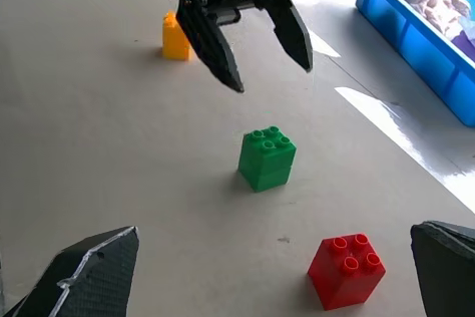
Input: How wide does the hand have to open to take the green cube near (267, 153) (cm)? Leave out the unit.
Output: 3.9
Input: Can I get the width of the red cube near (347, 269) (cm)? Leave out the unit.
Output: 4.3
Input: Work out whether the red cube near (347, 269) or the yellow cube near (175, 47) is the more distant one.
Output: yellow cube
